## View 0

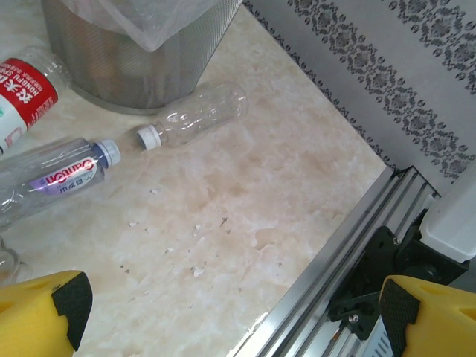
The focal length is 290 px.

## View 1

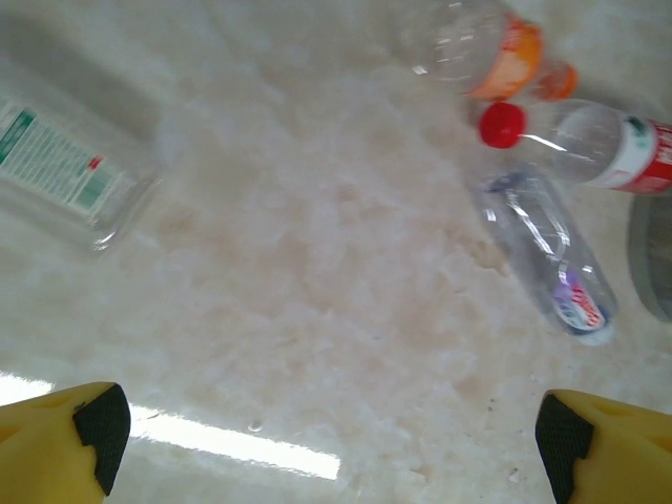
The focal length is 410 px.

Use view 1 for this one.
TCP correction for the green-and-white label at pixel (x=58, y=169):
11.8cm left / 2.8cm up
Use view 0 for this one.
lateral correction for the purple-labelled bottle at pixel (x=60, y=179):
17.6cm left
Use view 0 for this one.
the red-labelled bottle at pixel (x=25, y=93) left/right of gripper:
left
